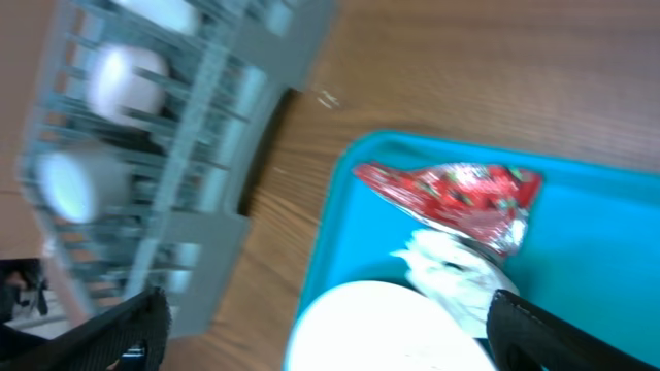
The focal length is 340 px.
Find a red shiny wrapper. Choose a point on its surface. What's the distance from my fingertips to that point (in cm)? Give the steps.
Where the fingertips would meet: at (326, 307), depth ≈ 9.5 cm
Red shiny wrapper: at (468, 199), depth ≈ 23.5 cm
Ahead = object depth - fingertip depth = 23.5 - 9.5 = 14.0 cm
Right of the fingertips ≈ 10.0 cm
Down from the fingertips ≈ -2.4 cm
Distance = sqrt(ahead^2 + right^2 + down^2) = sqrt(14.0^2 + 10.0^2 + (-2.4)^2) = 17.4 cm
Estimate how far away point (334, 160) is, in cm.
32.7
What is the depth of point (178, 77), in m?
0.462
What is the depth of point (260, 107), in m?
0.335
